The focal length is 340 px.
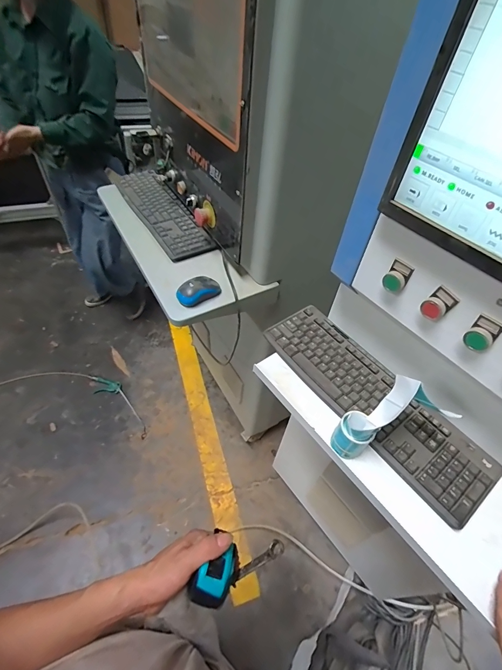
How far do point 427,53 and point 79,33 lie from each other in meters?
1.225

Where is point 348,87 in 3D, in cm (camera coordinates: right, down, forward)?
(15.7, -39.9, 54.3)

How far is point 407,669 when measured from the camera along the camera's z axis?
1129mm

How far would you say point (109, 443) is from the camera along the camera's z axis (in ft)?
5.201

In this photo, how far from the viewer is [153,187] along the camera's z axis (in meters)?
1.009

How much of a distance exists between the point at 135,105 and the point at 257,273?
2041 mm

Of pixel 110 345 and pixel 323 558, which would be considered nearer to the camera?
pixel 323 558

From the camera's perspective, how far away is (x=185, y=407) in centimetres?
172.1

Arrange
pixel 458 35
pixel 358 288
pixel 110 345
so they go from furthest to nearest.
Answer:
pixel 110 345 → pixel 358 288 → pixel 458 35

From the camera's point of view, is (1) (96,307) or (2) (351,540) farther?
(1) (96,307)

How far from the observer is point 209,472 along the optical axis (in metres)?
1.522

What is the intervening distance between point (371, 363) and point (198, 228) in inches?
21.50

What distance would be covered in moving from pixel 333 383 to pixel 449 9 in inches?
19.24

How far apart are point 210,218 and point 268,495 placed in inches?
47.80

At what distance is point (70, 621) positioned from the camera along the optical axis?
14.25 inches

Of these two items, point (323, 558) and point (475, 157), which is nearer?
point (475, 157)

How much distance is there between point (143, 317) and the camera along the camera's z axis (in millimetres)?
2116

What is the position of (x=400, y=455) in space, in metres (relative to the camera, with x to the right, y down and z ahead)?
(0.236, 0.190, 0.531)

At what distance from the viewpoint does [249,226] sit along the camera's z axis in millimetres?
687

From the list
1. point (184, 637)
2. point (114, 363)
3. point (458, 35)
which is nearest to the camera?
point (458, 35)

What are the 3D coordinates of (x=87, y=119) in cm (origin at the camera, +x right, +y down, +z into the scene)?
(-60.3, -79.5, 124.2)

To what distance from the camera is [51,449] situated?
1554 millimetres

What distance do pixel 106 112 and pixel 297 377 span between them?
1259 mm
